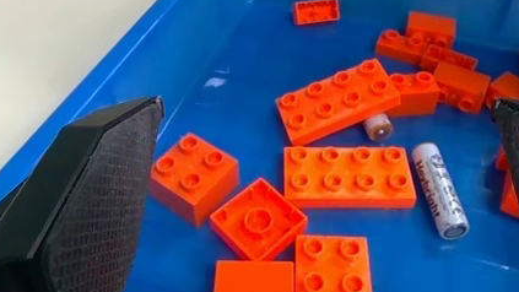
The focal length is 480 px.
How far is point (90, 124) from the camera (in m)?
0.078
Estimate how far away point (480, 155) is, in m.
0.250
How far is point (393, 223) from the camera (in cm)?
21.8
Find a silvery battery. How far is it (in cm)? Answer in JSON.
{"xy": [439, 192], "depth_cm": 21.8}
